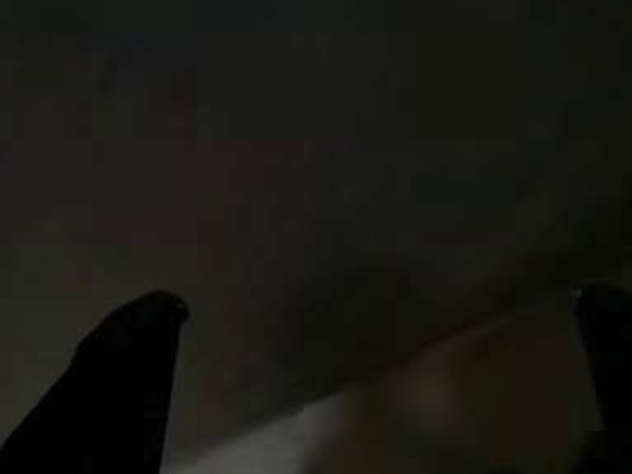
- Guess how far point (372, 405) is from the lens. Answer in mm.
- ~878 millimetres.
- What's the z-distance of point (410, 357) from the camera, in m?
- ~0.896 metres.
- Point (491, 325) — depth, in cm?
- ~88.3 centimetres.
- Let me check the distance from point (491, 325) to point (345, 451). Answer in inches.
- ~9.7 inches.
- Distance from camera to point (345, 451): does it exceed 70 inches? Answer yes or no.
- No.
